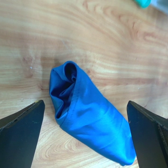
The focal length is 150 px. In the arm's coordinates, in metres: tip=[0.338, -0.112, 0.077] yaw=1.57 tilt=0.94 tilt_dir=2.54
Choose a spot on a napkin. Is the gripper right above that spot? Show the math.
Napkin: at (89, 112)
Going straight down, the gripper lands at: (72, 100)
Gap right in the picture ≈ 0.026 m
Gap up in the picture ≈ -0.020 m
Picture right, in the arm's axes = (cos(yaw), sin(yaw)) = (cos(1.57), sin(1.57)) = (0.001, 1.000)
Picture up, in the arm's axes = (-sin(yaw), cos(yaw)) = (-1.000, 0.001)
Move = gap right · picture right + gap up · picture up = 0.026 · (0.001, 1.000) + (-0.020) · (-1.000, 0.001) = (0.020, 0.026) m
Target = tip + move = (0.338, -0.112) + (0.020, 0.026) = (0.358, -0.086) m
Distance to move = √(0.020² + 0.026²) = 0.033 m
Lined up (within 0.02 m)? 0.033 ≥ 0.02, so no
